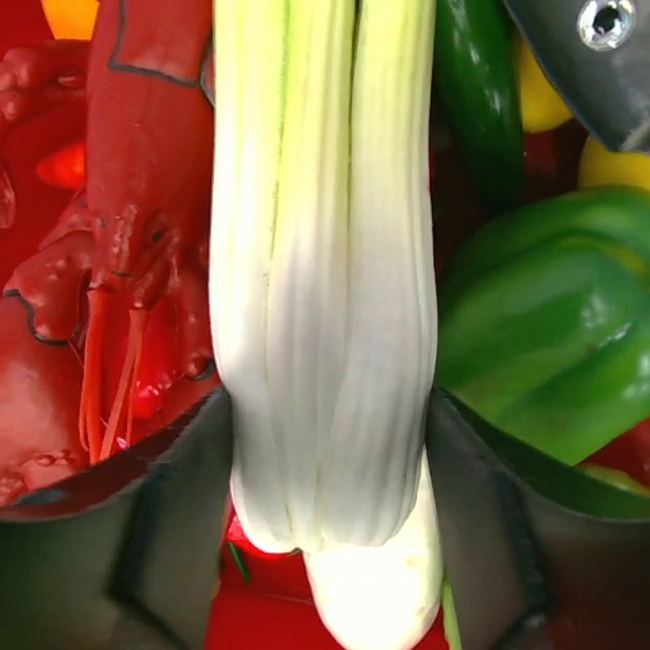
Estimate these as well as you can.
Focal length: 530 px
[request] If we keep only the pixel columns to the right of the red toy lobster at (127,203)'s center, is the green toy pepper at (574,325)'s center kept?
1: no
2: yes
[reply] 2
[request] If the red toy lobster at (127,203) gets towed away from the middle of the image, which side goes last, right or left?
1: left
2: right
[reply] 2
